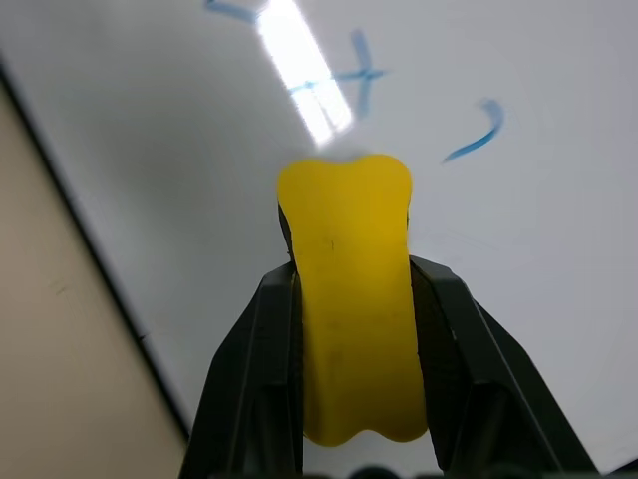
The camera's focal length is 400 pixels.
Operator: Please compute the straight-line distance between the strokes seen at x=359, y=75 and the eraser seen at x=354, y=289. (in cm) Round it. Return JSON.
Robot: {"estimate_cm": 8}
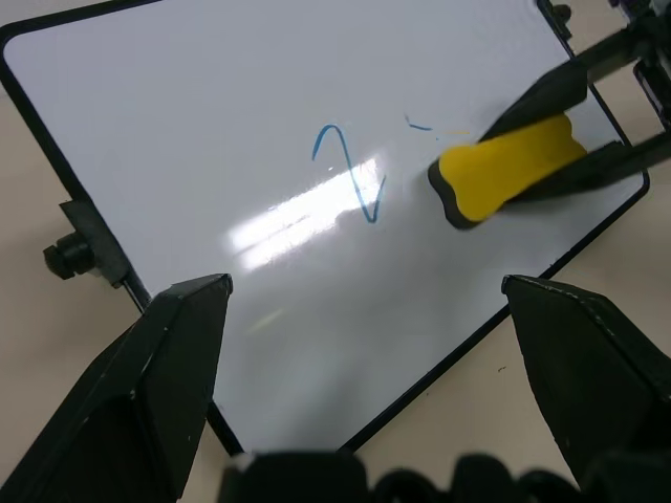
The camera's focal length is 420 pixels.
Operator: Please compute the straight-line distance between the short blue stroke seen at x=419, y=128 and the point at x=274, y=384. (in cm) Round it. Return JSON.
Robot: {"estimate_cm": 14}
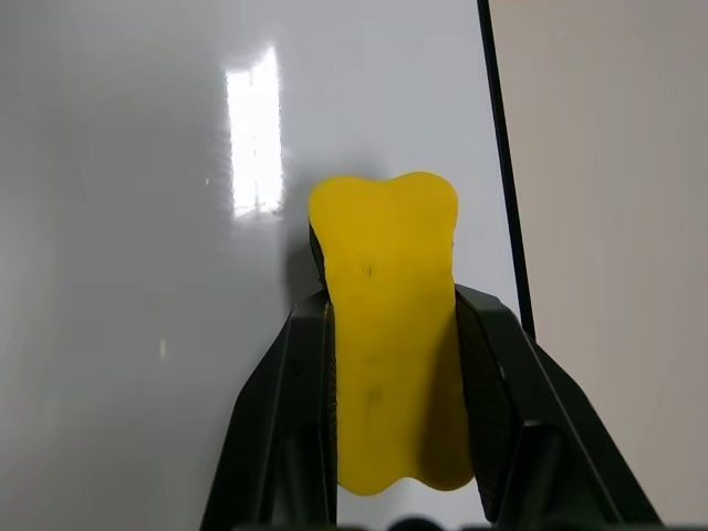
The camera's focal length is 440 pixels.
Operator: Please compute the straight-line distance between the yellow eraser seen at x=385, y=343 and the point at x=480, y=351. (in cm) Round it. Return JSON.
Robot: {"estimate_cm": 2}
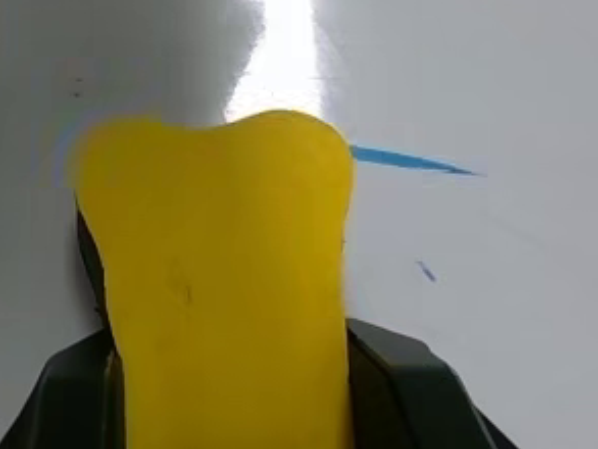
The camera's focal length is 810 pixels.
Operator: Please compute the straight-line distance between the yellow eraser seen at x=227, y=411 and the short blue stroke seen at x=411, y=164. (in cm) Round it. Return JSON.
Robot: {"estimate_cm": 6}
